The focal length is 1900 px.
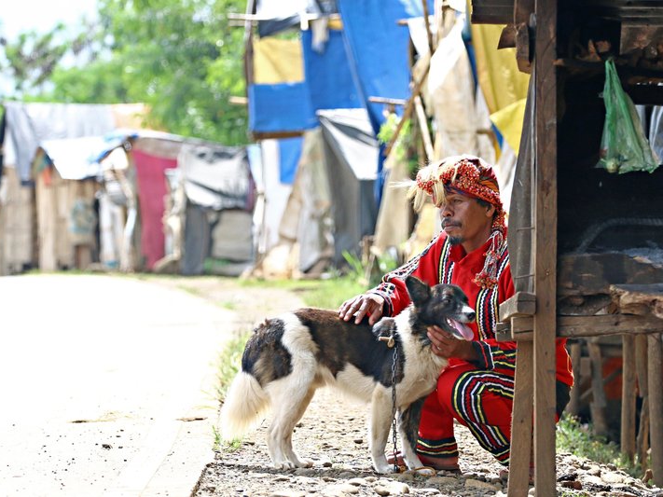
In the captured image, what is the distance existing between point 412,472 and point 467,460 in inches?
52.9

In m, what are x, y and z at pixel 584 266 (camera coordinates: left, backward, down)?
(-0.95, -7.12, 0.07)

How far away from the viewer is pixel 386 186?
2336cm

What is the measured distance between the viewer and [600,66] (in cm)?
747

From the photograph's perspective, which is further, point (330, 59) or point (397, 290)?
point (330, 59)

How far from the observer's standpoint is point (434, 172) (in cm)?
890

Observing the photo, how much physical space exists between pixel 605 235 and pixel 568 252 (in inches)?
19.8

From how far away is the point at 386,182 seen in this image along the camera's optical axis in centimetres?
2376

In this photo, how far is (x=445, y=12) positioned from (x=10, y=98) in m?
57.5

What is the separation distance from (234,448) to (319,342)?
1.18m

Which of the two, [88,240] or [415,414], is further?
[88,240]

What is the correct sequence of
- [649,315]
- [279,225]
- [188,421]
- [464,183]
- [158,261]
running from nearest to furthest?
[649,315] → [464,183] → [188,421] → [279,225] → [158,261]

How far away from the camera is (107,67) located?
75612 millimetres

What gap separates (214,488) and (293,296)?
66.1 ft

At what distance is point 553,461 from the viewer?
711 centimetres

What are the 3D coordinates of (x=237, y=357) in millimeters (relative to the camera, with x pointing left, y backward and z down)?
(719, -14488, 833)

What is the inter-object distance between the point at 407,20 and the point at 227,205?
940 inches

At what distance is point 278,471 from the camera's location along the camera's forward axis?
9.23m

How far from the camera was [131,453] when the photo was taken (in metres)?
9.51

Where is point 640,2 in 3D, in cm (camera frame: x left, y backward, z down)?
(-113, -693, -90)

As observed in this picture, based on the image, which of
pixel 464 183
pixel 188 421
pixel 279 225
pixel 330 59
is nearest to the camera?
pixel 464 183

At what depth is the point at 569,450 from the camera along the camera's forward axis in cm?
1205

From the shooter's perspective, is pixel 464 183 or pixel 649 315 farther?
pixel 464 183
